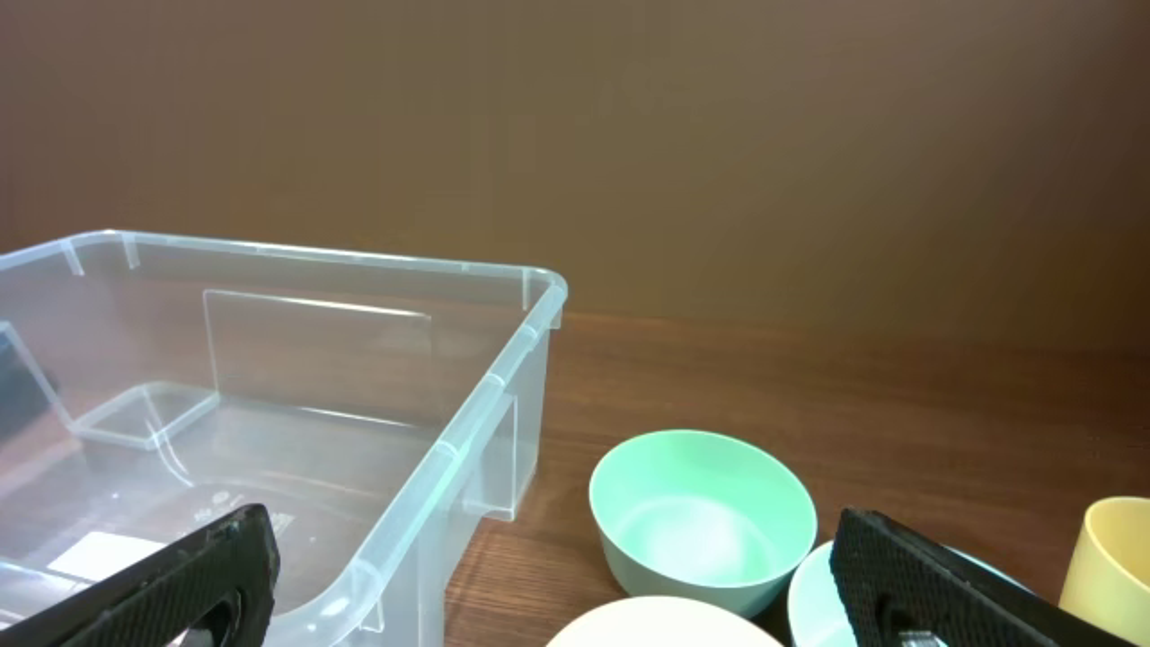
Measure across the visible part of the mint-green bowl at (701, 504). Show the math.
True size ≈ 11.5 cm
Edges: (589, 499), (812, 539)
Apparent size = √((812 − 589)² + (539 − 499)²) = 227 px
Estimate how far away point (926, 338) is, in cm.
59.8
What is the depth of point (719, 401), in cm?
48.5
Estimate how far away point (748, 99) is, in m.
0.530
